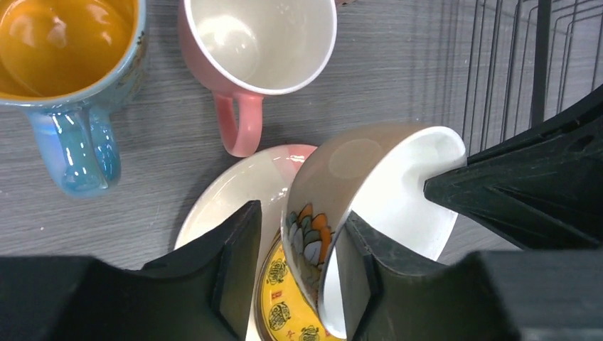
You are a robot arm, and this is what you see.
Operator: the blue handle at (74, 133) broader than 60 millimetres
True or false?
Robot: False.
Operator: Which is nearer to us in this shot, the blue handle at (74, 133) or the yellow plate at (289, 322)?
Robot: The blue handle.
